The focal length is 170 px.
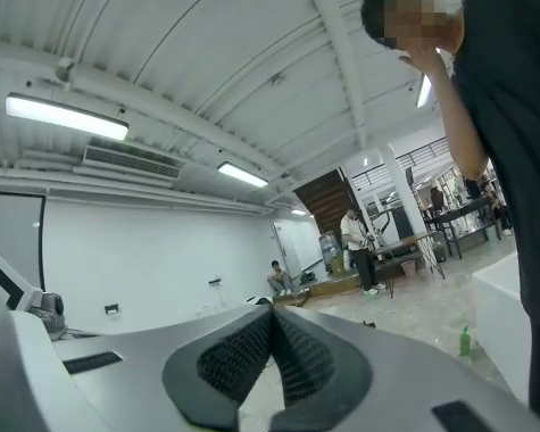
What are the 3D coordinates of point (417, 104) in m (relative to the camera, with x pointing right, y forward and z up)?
(2.308, 1.910, 1.783)

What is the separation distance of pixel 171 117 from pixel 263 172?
1978 mm

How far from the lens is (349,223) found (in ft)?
9.143

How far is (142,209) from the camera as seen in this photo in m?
2.325

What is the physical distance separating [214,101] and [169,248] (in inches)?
85.96

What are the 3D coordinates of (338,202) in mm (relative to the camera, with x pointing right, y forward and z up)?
(1834, 4433, 357)

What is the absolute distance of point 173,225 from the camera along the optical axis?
2.684 metres

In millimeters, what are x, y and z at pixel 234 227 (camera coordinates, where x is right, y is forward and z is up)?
(-806, 3882, -273)

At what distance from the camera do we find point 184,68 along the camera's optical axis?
1168mm

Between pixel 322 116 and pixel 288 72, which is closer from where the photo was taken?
pixel 288 72

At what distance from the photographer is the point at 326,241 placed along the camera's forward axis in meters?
4.392

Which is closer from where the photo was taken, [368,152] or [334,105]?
[334,105]

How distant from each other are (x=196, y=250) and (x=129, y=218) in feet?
3.982

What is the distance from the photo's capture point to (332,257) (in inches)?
161.26

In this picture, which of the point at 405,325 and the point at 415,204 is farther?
the point at 415,204

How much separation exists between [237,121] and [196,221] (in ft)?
6.425

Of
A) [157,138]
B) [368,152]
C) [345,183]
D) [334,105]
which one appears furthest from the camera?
[345,183]

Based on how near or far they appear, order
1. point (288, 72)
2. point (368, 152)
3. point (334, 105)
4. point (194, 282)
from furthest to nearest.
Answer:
point (368, 152), point (194, 282), point (334, 105), point (288, 72)

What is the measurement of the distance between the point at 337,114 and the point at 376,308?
2915 mm

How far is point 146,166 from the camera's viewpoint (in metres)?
1.942

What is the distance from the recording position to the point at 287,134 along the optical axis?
2523mm

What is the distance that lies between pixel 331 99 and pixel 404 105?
63.33 inches

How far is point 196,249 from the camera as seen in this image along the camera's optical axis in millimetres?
2879
